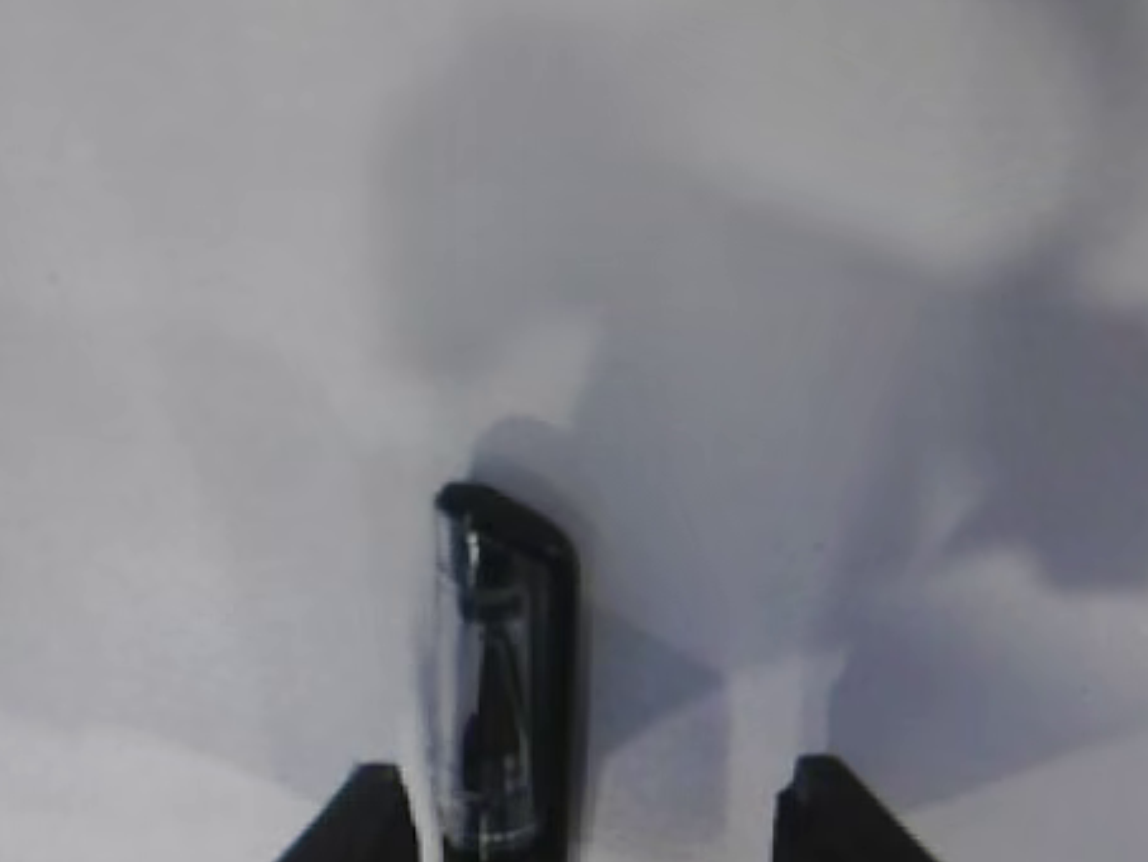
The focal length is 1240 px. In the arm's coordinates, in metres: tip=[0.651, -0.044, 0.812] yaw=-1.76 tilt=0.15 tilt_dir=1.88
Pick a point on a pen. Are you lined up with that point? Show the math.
Pen: pixel (495, 799)
Going straight down, the gripper lands at: (594, 756)
Error right in the picture ≈ -0.009 m
Error up in the picture ≈ -0.002 m
Picture right, in the arm's axes = (cos(yaw), sin(yaw)) = (cos(-1.76), sin(-1.76)) = (-0.188, -0.982)
Picture up, in the arm's axes = (-sin(yaw), cos(yaw)) = (0.982, -0.188)
Move = error right × picture right + error up × picture up = -0.009 × (-0.188, -0.982) + (-0.002) × (0.982, -0.188) = (0.000, 0.009) m
Goal = tip + move = (0.651, -0.044) + (0.000, 0.009) = (0.651, -0.035) m
Length of the move = √(0.000² + 0.009²) = 0.009 m
Lined up (within 0.02 m)? 0.009 < 0.02, so yes
